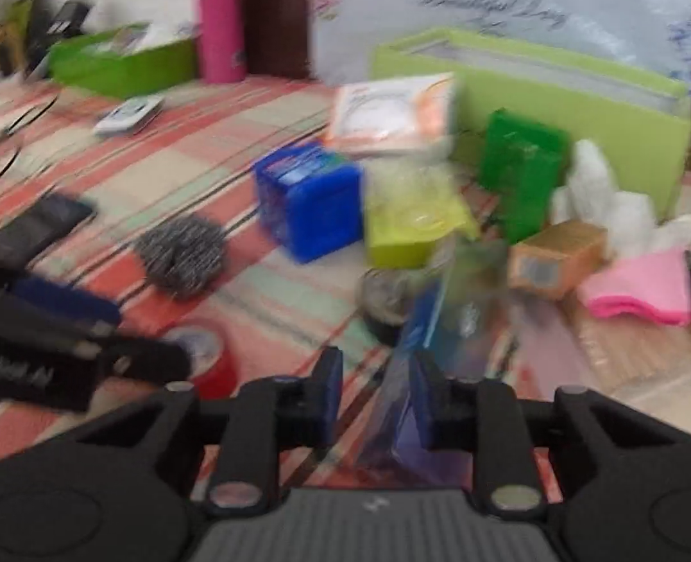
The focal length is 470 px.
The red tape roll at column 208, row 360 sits 208 mm from the camera.
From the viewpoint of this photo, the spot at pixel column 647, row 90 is 380 mm away.
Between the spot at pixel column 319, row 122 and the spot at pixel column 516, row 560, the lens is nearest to the spot at pixel column 516, row 560.
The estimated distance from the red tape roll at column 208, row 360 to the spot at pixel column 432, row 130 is 234 mm.
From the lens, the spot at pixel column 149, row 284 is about 277 mm away.
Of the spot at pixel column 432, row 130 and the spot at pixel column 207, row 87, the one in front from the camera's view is the spot at pixel column 432, row 130.
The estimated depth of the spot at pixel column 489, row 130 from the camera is 337 mm.
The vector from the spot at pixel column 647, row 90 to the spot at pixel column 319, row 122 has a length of 344 mm.
